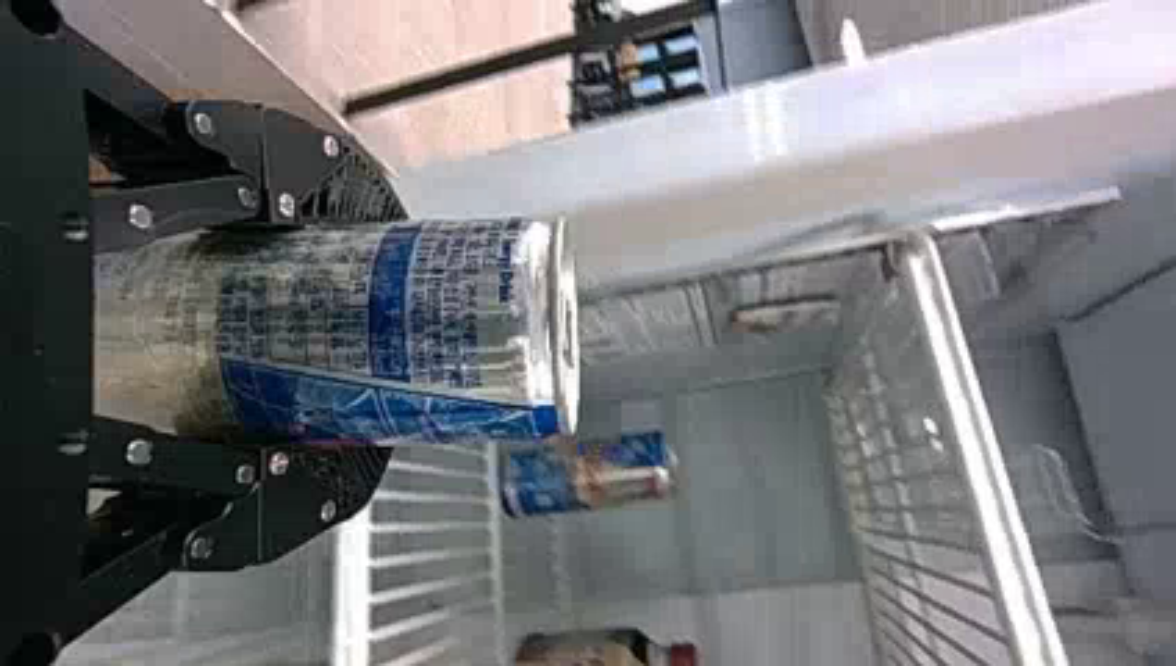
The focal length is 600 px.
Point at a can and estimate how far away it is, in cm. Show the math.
Location: (370, 334)
Opposite edges: (332, 228), (339, 438)
Size in pixels = sqrt((339 - 332)^2 + (438 - 228)^2) = 210 px
Actual size ≈ 4.8 cm
Depth = focal length * actual size / size in pixels = 600 * 4.8 / 210 = 13.7 cm
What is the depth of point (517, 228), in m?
0.137
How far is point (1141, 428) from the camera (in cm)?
43.9
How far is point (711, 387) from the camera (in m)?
0.593
